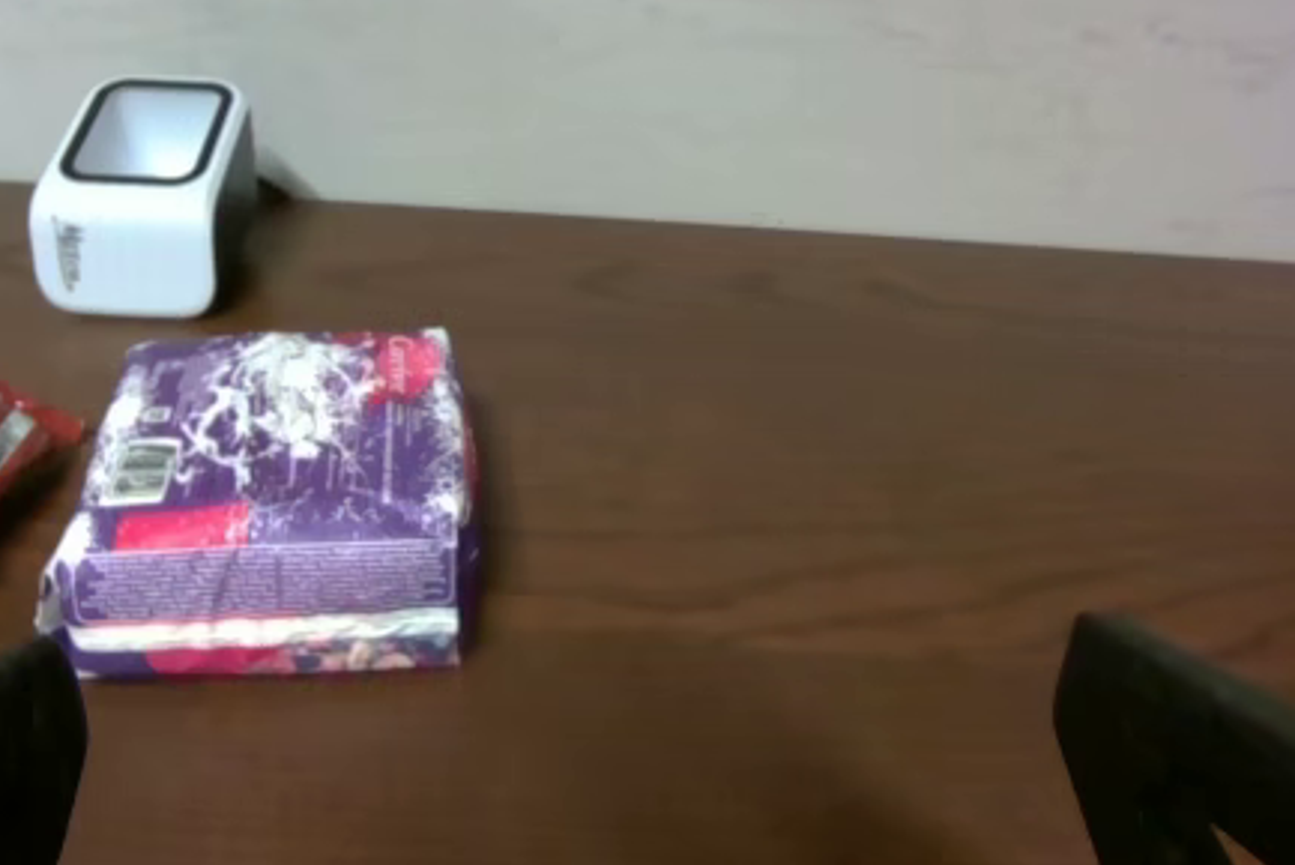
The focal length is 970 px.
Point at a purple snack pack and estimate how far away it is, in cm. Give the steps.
Position in the image: (264, 558)
Edge pixels: (79, 506), (471, 499)
Size in pixels = sqrt((471 - 79)**2 + (506 - 499)**2) = 392 px
Real size ~ 11.1 cm
Distance = focal length * real size / size in pixels = 970 * 11.1 / 392 = 27.5 cm
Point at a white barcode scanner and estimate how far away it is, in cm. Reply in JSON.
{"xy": [145, 193], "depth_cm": 45.4}
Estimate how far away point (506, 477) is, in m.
0.385
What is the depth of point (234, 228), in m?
0.505
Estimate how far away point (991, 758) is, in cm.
28.2
